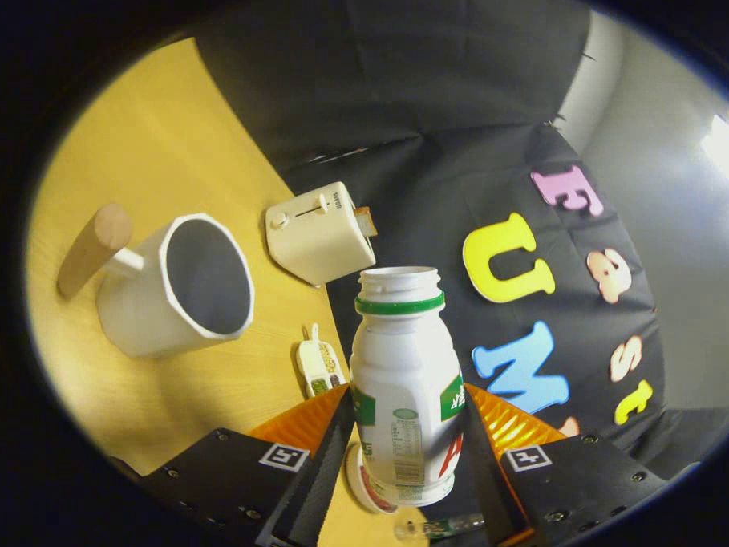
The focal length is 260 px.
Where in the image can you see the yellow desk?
(155, 170)

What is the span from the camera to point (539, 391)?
2.033 ft

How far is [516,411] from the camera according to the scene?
0.293 feet

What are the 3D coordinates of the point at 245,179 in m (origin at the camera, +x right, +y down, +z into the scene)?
(-0.266, -0.230, 0.494)

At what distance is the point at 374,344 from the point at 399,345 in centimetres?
1.1

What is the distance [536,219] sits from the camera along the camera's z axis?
2.825 ft

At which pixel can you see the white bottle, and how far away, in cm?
(405, 386), 9.7 cm

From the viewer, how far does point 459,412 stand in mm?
104

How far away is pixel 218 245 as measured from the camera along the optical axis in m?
0.158

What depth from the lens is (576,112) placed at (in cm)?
136.6

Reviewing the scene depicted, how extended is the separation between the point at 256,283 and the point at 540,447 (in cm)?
40.8

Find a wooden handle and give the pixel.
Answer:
(92, 249)

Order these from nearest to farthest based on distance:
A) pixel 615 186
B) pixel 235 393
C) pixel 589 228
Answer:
pixel 235 393 < pixel 589 228 < pixel 615 186

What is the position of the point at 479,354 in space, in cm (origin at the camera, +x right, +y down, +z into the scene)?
(34.1, 28.6, 70.9)

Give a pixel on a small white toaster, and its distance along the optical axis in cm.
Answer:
(317, 235), 45.9 cm

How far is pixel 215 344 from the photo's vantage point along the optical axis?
125 millimetres

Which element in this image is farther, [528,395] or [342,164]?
[342,164]

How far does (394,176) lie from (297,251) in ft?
2.585

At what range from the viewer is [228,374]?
0.756 feet

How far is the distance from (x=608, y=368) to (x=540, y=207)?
80.1 cm

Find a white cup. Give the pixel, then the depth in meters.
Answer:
(184, 286), 0.147 meters

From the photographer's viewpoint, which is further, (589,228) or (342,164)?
(342,164)
